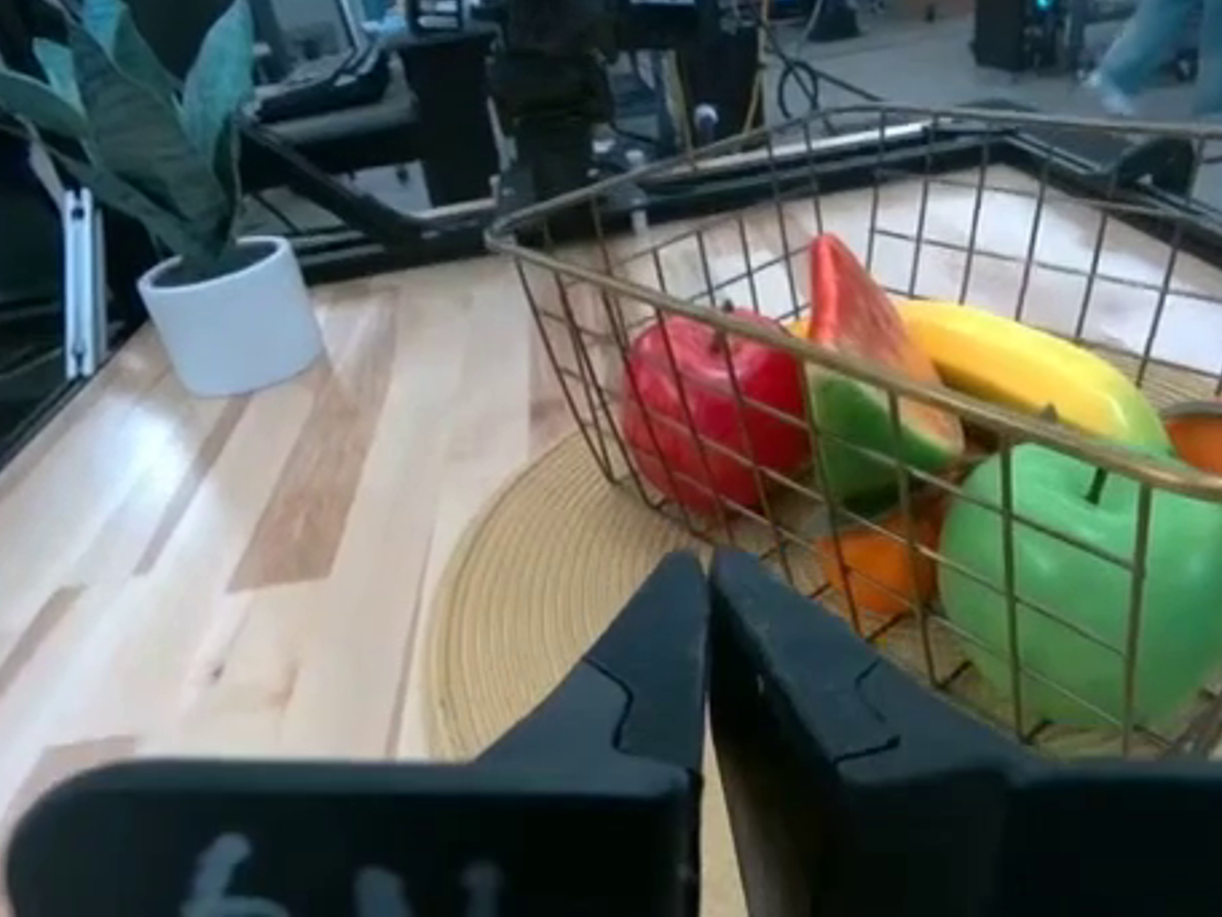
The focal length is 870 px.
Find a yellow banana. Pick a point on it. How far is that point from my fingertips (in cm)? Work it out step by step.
Where the fingertips would meet: pixel (705, 588), depth ≈ 10.9 cm
Yellow banana: pixel (1003, 363), depth ≈ 31.9 cm
Ahead = object depth - fingertip depth = 31.9 - 10.9 = 21.0 cm
Right of the fingertips ≈ 13.0 cm
Down from the fingertips ≈ -4.7 cm
Distance = √(ahead² + right² + down²) = √(21.0² + 13.0² + (-4.7)²) = 25.1 cm
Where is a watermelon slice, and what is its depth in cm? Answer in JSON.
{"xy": [856, 325], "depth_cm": 29.6}
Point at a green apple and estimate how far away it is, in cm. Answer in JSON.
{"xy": [1070, 583], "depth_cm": 22.4}
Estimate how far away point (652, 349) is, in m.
0.345
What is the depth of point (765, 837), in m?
0.077
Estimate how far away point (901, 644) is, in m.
0.292
